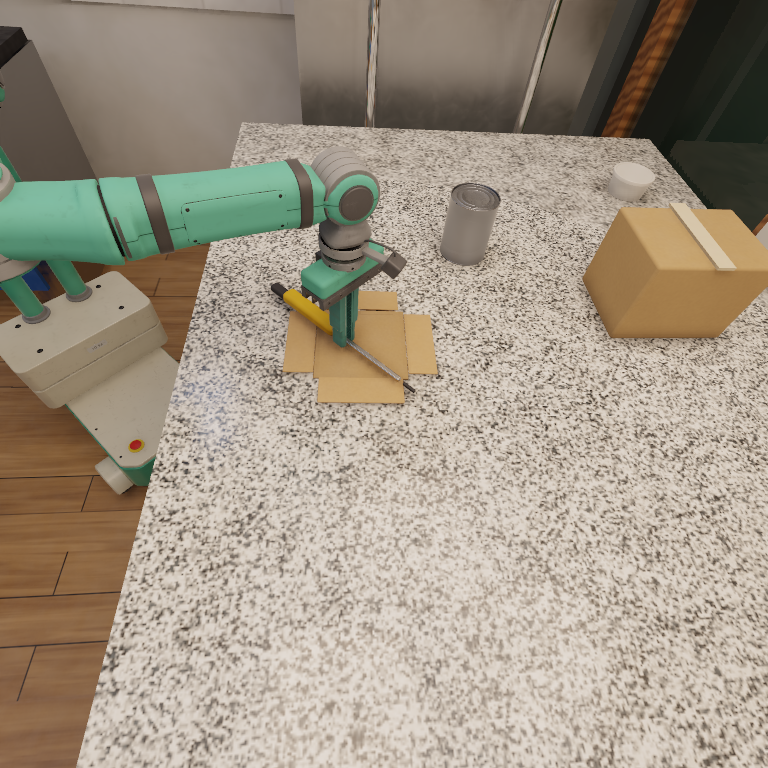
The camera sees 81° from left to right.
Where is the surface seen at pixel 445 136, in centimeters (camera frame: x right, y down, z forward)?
(17.5, -70.4, 128.0)

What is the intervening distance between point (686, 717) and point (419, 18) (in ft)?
5.28

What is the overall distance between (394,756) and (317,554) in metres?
0.22

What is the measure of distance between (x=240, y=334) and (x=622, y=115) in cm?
151.9

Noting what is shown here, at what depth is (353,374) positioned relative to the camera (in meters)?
0.75

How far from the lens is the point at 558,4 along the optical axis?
1133 mm

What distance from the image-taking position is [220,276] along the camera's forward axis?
877 mm

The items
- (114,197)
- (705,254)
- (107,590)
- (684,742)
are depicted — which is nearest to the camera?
(114,197)

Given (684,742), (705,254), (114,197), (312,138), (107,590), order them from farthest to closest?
1. (107,590)
2. (312,138)
3. (705,254)
4. (684,742)
5. (114,197)

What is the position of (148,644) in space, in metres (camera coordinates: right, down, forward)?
(-0.268, 0.296, 0.512)

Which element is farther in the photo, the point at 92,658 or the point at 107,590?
the point at 107,590

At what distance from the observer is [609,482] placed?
0.67 m

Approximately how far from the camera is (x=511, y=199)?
1110 mm

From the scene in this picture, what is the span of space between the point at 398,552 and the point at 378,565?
3.1 centimetres

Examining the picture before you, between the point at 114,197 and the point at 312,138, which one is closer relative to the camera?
the point at 114,197

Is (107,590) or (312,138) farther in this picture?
(107,590)

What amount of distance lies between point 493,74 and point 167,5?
134.1 cm

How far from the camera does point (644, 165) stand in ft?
4.13

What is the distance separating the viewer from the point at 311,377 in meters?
0.75

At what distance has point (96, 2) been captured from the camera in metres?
1.75

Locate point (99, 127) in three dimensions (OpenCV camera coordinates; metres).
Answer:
(-1.333, -1.202, 2.108)

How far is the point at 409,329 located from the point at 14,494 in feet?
5.10

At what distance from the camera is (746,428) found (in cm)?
74.8
